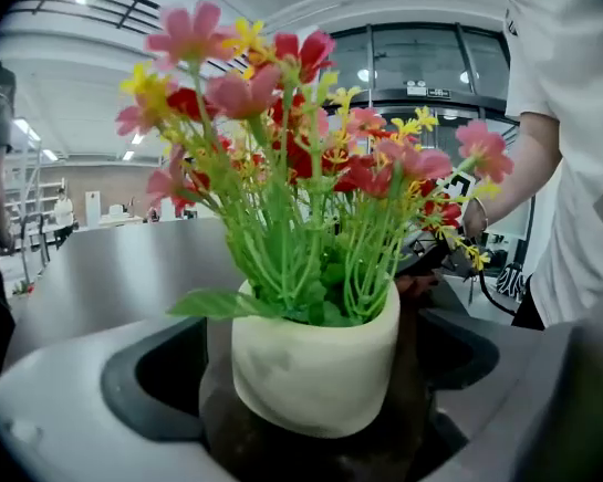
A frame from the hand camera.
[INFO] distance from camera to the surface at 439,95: 1396 millimeters
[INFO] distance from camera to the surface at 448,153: 1667 millimeters
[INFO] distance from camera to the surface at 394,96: 1746 millimeters
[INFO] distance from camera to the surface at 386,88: 1857 millimeters
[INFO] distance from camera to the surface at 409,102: 1690 millimeters
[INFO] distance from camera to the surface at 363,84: 2022 millimeters
